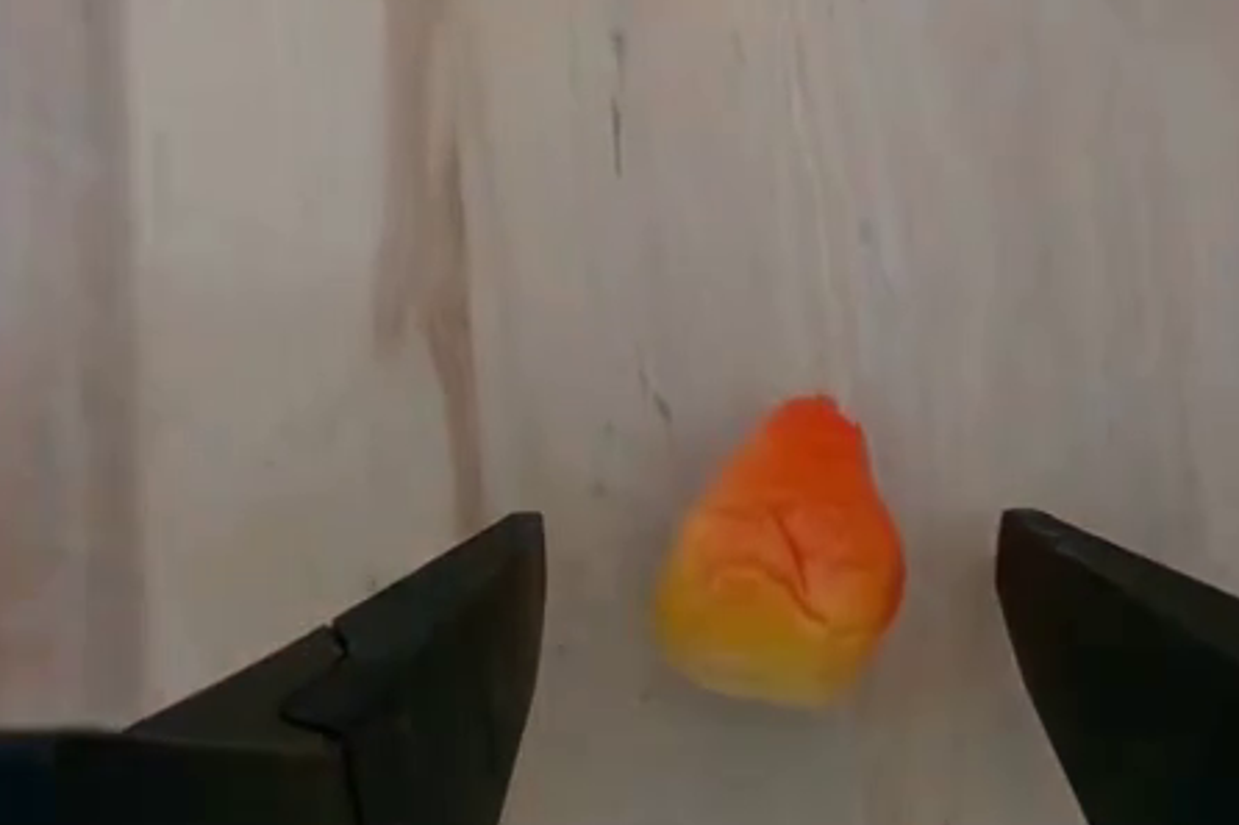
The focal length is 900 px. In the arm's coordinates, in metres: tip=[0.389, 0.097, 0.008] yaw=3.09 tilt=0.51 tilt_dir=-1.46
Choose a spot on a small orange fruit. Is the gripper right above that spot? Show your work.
Small orange fruit: pixel (784, 568)
Where the gripper would land: (769, 542)
Error right in the image ≈ 0.001 m
Error up in the image ≈ -0.003 m
Image right, in the arm's axes = (cos(yaw), sin(yaw)) = (cos(3.09), sin(3.09)) = (-0.999, 0.052)
Image up, in the arm's axes = (-sin(yaw), cos(yaw)) = (-0.052, -0.999)
Move = error right · image right + error up · image up = 0.001 · (-0.999, 0.052) + (-0.003) · (-0.052, -0.999) = (-0.001, 0.003) m
New position = tip + move = (0.389, 0.097) + (-0.001, 0.003) = (0.388, 0.100) m
Length of the move = √((-0.001)² + 0.003²) = 0.003 m
Lined up (within 0.02 m)? 0.003 < 0.02, so yes
